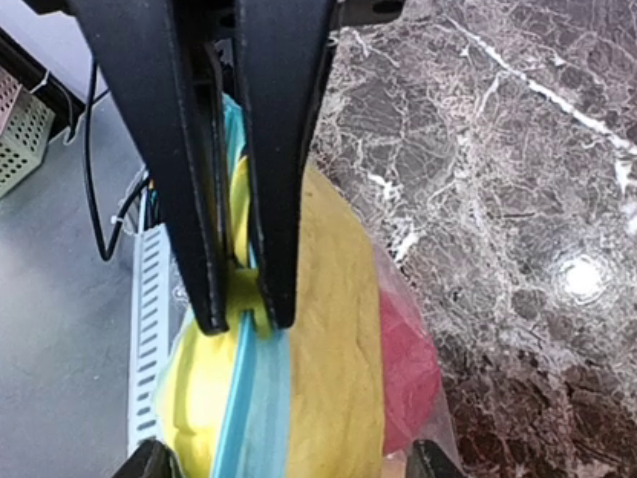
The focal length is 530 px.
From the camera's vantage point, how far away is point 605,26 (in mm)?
282

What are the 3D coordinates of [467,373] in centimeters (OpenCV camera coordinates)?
(6.8, 6.2, 23.0)

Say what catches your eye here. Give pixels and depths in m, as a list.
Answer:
- zip-top bag (244, 452): 0.087 m

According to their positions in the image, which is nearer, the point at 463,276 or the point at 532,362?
the point at 532,362

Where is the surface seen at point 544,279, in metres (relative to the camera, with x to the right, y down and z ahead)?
(0.106, 0.020, 0.232)

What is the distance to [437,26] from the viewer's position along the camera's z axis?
0.37m

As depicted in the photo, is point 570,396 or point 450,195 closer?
point 570,396

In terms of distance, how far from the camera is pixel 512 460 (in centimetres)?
19.8

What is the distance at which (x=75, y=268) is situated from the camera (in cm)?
46.3

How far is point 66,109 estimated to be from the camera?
68.8 cm

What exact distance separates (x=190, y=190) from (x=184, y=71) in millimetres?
20

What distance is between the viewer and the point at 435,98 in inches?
13.05

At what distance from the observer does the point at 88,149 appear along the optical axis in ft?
1.91

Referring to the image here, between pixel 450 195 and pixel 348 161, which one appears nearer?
pixel 450 195

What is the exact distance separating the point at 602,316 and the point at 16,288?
1.815 ft

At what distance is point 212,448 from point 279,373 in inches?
0.75

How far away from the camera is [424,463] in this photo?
0.285 ft

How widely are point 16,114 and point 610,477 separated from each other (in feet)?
2.51
